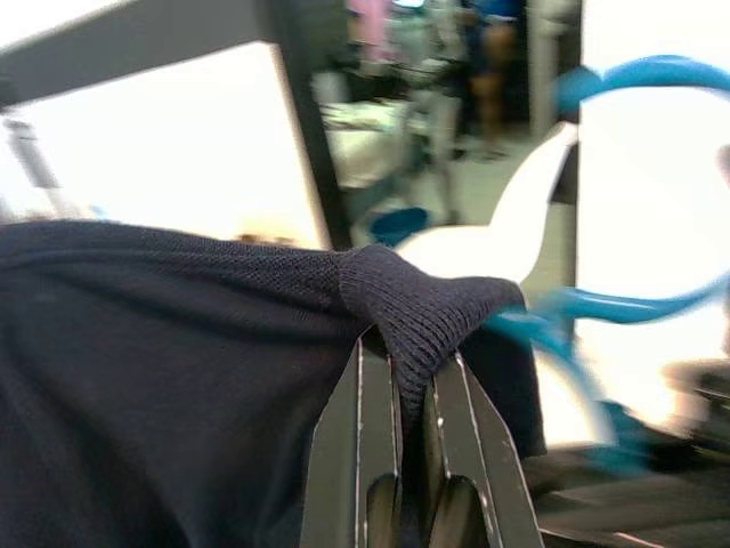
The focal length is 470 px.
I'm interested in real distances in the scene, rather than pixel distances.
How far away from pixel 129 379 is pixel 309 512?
77 millimetres

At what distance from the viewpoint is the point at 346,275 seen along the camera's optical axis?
9.5cm

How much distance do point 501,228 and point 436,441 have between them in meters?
0.953

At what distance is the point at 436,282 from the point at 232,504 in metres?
0.076

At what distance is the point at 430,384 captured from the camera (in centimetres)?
7.5

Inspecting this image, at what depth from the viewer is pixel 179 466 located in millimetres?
115

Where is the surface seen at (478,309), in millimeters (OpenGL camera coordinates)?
(21, -7, -88)

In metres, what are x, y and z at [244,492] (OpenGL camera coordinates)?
(-0.031, -0.054, -0.113)

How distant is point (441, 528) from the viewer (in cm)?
6.9

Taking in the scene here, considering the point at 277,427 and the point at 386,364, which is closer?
the point at 386,364

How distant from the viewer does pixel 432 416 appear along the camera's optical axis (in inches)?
2.81

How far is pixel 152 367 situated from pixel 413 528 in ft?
0.246

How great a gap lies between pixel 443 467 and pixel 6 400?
12.1 cm

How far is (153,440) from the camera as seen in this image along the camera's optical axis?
0.117 meters

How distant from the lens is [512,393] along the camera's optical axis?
0.107 metres

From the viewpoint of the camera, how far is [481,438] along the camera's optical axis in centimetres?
6.8

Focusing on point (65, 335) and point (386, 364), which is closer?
point (386, 364)

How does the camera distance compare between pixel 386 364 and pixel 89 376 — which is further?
pixel 89 376

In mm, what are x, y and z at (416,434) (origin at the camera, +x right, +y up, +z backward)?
(8, -26, -75)

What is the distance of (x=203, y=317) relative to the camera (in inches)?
4.36

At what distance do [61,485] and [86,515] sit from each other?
1.5 cm
